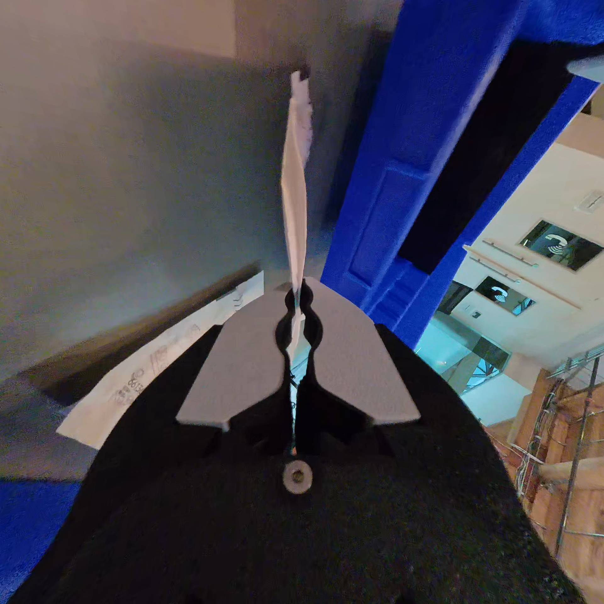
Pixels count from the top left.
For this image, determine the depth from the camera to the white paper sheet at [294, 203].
around 11 cm
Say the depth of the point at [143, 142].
around 9 cm
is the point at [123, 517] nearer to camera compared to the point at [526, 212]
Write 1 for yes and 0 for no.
1
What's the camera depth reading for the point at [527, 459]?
around 358 cm
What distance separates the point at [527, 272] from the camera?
around 395 cm
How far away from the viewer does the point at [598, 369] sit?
around 388 cm
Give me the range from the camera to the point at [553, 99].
around 17 cm
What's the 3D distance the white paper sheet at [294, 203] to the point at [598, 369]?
around 601 cm
